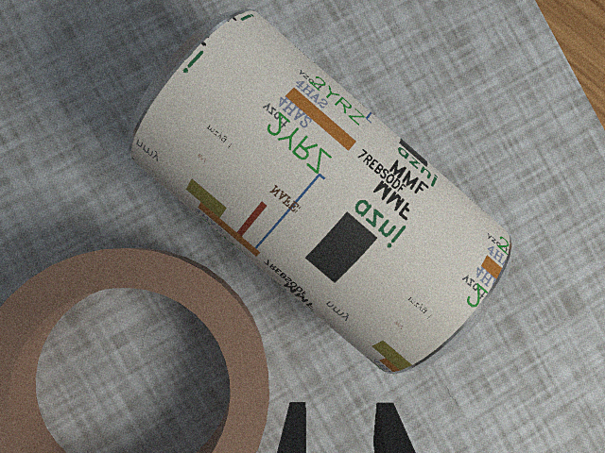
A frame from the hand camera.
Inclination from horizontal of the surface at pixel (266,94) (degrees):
14
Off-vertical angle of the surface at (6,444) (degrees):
90
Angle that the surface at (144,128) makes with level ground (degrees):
46
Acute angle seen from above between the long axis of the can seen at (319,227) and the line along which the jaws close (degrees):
40
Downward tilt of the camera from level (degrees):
84
